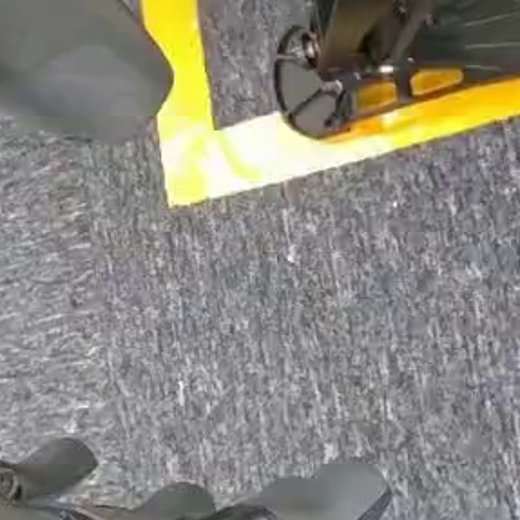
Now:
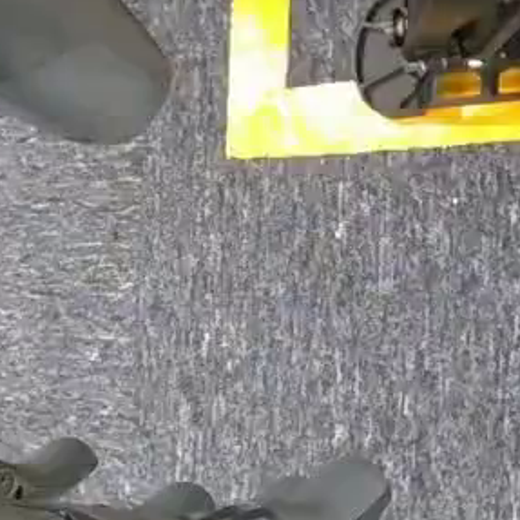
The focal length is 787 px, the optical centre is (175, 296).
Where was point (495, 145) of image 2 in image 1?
[421, 145]
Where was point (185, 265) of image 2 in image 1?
[148, 318]
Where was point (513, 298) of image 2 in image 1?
[469, 284]
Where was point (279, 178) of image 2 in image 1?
[224, 216]
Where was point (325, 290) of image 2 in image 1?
[288, 314]
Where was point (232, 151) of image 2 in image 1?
[174, 199]
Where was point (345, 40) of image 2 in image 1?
[261, 76]
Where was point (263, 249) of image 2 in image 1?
[221, 287]
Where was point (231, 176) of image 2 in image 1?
[176, 224]
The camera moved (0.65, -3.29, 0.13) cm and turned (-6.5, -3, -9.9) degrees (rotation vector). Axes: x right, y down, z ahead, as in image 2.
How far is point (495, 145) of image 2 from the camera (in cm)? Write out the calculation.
Match in image 1: (421, 145)
Lens distortion: small
With the camera's turn undone = (421, 145) rotated by (6.5, 3, 9.9) degrees = (505, 97)
Disparity in y = 97 − 145 = -48 px
Pixels from centre = 97 − 296 = -199 px
Depth = (focal length × move down − pixels from centre × move ahead) ÷ disparity = (787 × (-3.29) − (-199) × 0.13) ÷ (-48) = (-2589.23 − (-25.87)) ÷ (-48) = -2563.36 ÷ (-48) = 53.4 cm
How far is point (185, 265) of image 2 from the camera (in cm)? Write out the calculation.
Match in image 1: (148, 318)
Lens distortion: small
With the camera's turn undone = (148, 318) rotated by (6.5, 3, 9.9) degrees = (193, 228)
Disparity in y = 228 − 265 = -37 px
Pixels from centre = 228 − 296 = -68 px
Depth = (focal length × move down − pixels from centre × move ahead) ÷ disparity = (787 × (-3.29) − (-68) × 0.13) ÷ (-37) = (-2589.23 − (-8.84)) ÷ (-37) = -2580.39 ÷ (-37) = 69.7 cm
